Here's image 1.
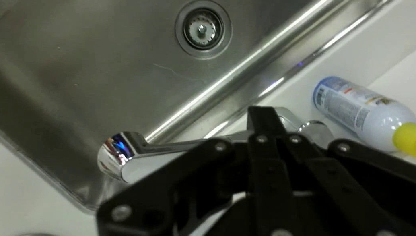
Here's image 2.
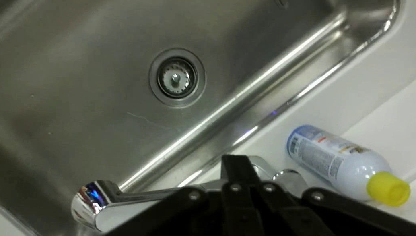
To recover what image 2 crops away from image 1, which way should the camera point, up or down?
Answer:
down
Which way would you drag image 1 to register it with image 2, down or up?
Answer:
down
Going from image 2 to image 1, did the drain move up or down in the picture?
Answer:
up
